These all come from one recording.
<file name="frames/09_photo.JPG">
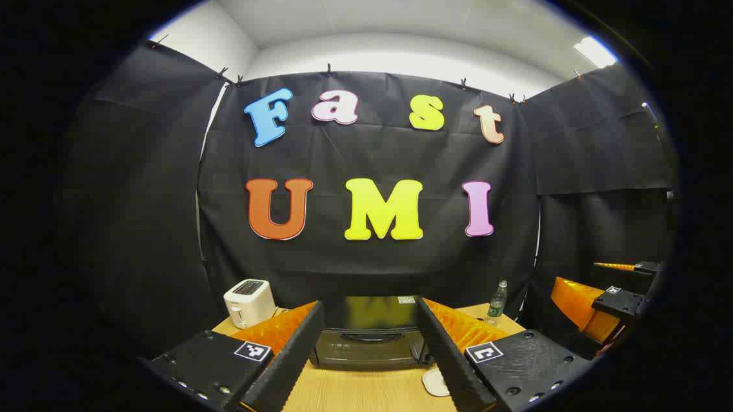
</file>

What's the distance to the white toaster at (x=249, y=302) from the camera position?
roughly 47.4 cm
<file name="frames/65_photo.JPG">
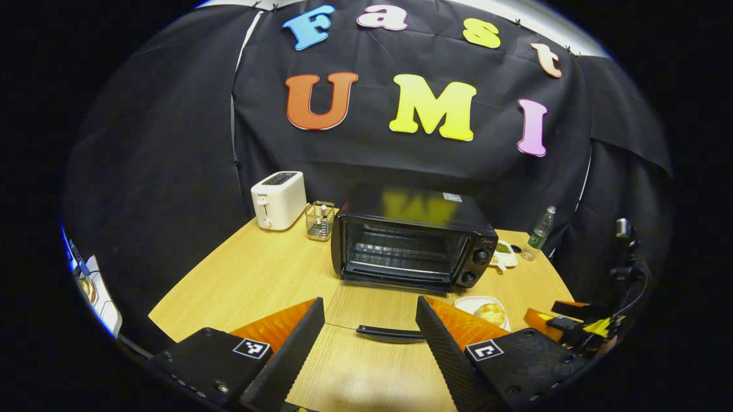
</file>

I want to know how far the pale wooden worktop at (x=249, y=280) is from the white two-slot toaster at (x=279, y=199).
roughly 26.3 cm
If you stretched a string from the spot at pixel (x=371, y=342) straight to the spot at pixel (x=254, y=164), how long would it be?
roughly 85.1 cm
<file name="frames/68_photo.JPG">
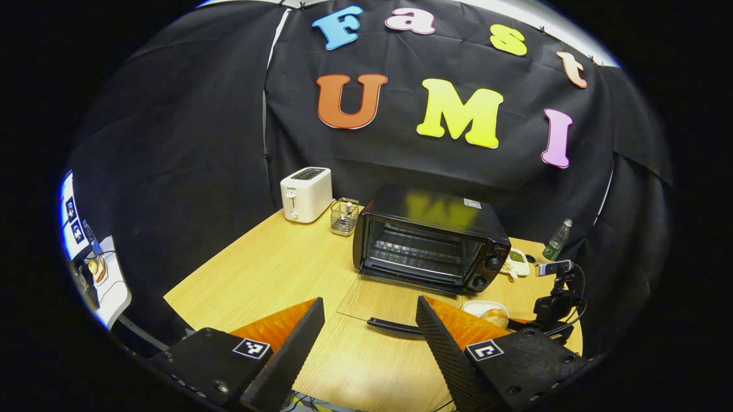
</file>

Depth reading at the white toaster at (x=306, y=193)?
roughly 59.4 cm
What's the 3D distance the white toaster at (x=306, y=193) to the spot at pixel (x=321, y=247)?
roughly 18.4 cm
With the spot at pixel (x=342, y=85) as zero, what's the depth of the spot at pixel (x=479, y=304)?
roughly -33.9 cm
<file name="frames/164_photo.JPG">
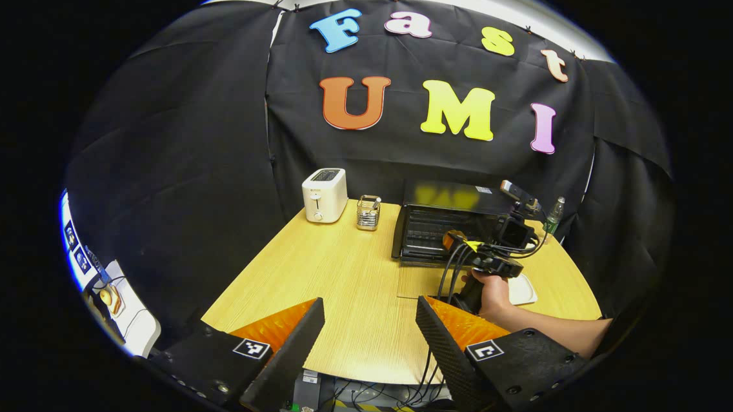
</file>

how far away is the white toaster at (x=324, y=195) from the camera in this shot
roughly 62.4 cm
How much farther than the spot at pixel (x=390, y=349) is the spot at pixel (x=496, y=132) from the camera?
roughly 42.3 cm
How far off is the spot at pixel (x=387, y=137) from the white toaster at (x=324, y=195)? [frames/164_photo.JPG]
roughly 40.9 cm
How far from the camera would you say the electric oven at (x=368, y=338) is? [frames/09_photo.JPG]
roughly 33.0 cm
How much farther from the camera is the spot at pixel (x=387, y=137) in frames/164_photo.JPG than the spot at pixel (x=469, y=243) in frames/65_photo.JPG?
48.5 cm
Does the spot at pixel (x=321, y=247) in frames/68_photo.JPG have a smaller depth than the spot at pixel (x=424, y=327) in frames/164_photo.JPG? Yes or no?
no
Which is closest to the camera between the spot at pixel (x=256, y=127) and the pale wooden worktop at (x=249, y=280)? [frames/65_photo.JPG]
the pale wooden worktop at (x=249, y=280)
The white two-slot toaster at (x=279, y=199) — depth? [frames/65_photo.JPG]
roughly 54.5 cm
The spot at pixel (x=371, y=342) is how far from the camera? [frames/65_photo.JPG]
roughly 29.1 cm
